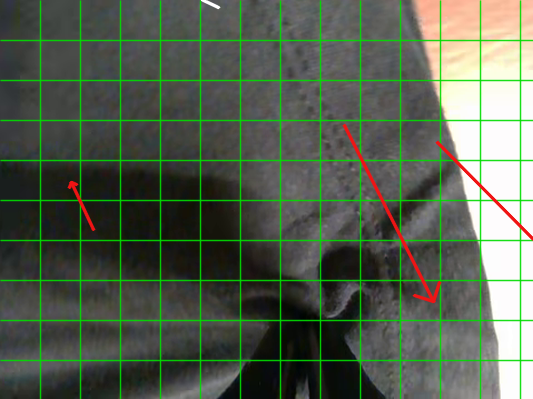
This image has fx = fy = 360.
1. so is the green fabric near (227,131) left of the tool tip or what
yes
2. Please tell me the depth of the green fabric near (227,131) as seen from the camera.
approx. 8.5 centimeters
